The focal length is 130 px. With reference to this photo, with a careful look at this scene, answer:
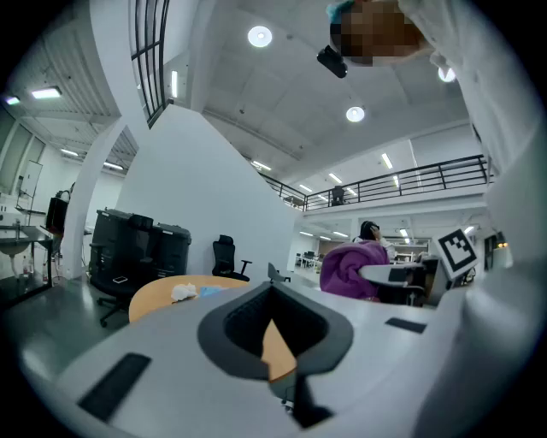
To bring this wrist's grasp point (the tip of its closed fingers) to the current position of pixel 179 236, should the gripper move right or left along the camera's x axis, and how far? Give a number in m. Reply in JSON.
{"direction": "left", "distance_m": 1.202}

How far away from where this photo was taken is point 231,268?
2326 mm

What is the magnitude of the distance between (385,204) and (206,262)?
465.7cm

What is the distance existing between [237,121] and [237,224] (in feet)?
17.54

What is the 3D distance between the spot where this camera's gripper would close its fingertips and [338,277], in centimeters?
17.5

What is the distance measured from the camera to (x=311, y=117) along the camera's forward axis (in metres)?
4.25

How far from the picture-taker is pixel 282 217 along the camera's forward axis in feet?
11.17

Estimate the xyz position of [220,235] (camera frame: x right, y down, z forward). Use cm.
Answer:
(-98.8, 32.4, 234.5)

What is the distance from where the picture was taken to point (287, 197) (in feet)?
19.33

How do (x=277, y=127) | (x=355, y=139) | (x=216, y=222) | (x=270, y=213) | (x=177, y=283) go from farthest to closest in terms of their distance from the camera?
(x=277, y=127)
(x=355, y=139)
(x=270, y=213)
(x=216, y=222)
(x=177, y=283)

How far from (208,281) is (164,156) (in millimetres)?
2543

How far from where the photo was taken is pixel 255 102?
405.2 cm

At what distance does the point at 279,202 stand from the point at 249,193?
901 mm

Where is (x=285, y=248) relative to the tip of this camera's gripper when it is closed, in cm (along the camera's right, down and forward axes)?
(34.3, 74.8, 328.2)

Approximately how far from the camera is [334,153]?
491.8 cm

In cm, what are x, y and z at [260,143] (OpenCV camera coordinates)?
(-62.0, -400.7, 624.1)

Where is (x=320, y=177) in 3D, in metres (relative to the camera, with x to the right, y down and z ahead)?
(2.881, -2.431, 7.114)

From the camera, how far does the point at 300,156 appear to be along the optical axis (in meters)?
6.60

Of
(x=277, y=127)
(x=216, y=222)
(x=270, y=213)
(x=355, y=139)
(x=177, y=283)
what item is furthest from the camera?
(x=277, y=127)

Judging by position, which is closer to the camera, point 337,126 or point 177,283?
point 177,283

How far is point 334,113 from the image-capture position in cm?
372.7

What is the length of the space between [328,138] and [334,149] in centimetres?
66.1

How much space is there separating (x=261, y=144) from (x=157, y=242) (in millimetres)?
6638

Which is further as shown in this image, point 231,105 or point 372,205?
point 231,105

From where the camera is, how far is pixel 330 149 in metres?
5.06

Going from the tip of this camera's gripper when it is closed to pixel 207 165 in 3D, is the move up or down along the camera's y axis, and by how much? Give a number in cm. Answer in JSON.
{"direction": "up", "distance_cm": 115.0}
